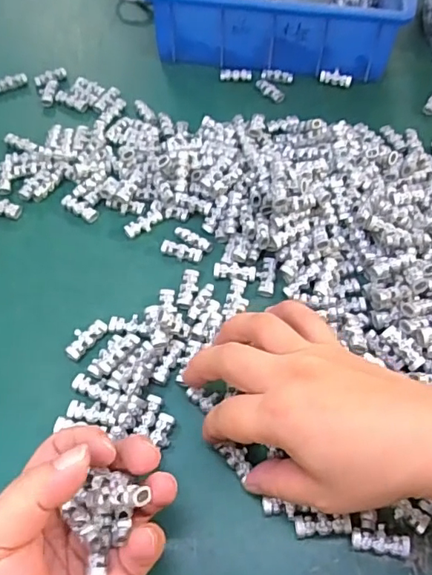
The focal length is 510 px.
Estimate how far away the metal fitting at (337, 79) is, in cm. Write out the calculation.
Opposite edges: (319, 74), (352, 82)
True size ≈ 3.3 cm
Size in pixels = √((352 − 319)² + (82 − 74)²) = 34 px
Distance from the camera = focal length × true size / size in pixels = 510 × 3.3 / 34 = 49.5 cm
